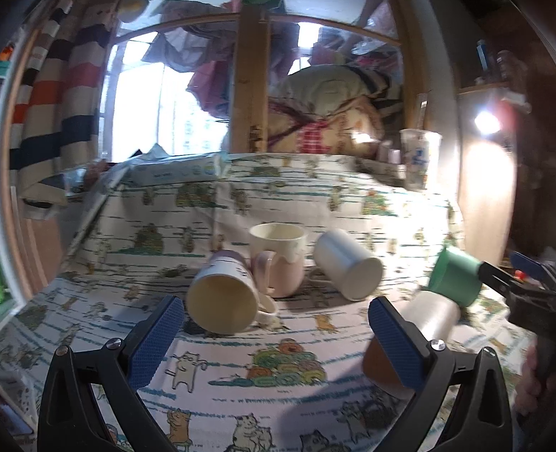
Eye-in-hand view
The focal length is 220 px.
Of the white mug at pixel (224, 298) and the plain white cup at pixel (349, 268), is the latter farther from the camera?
yes
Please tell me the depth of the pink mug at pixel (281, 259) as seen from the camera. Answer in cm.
28.1
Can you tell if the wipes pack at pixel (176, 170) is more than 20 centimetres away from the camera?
yes
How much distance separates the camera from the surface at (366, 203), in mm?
459
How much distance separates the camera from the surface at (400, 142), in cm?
67.9
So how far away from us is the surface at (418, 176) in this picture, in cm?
46.4
